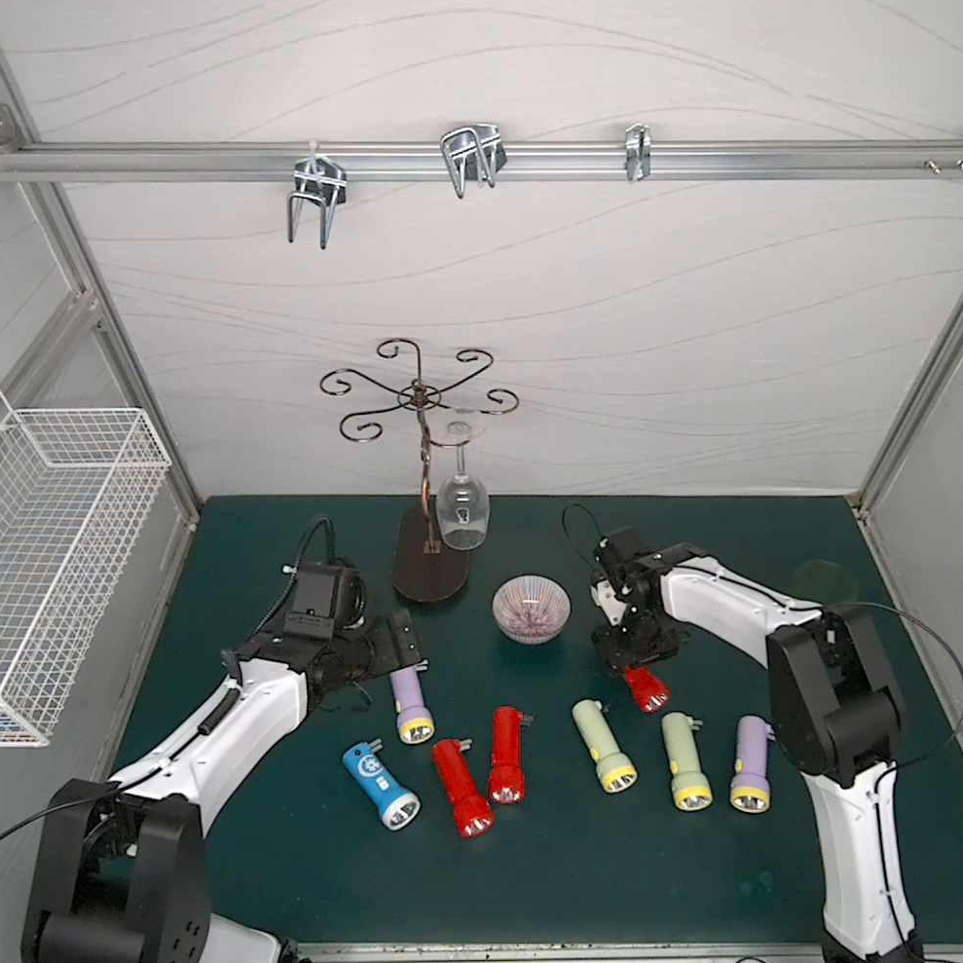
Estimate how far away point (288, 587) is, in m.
0.708
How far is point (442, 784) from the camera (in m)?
0.888
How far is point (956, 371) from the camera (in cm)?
104.5
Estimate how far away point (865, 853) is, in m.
0.620
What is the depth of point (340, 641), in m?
0.734
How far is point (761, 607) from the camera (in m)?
0.649
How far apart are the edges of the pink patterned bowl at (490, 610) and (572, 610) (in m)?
0.121
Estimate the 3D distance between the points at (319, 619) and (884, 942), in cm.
60.2
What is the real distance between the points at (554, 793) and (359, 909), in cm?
26.6
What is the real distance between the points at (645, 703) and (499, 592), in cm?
26.0
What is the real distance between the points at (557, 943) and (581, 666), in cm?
37.5
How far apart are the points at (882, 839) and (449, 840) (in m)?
0.478
